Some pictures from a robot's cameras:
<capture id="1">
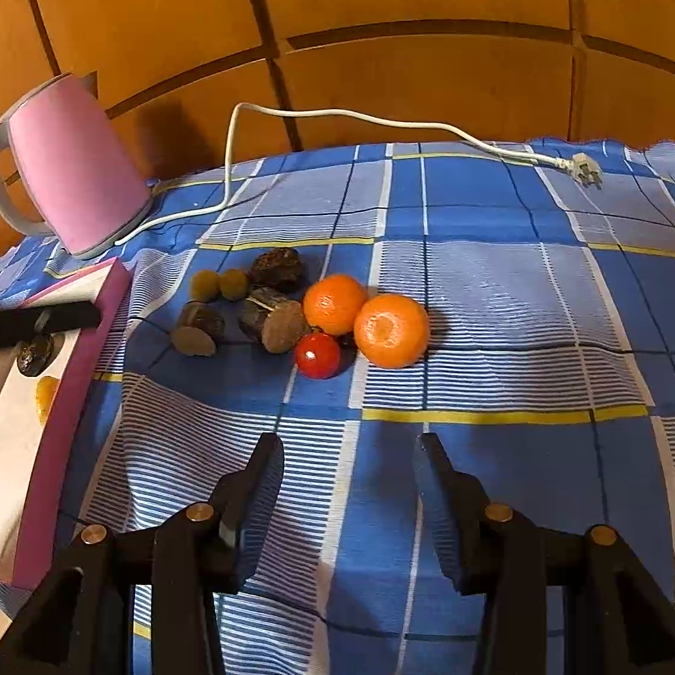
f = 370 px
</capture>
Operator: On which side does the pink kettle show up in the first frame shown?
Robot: left
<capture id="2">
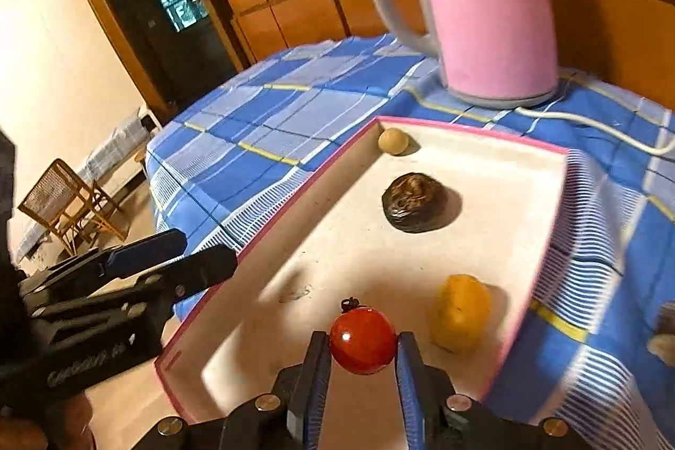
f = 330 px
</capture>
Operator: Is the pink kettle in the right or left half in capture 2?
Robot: right
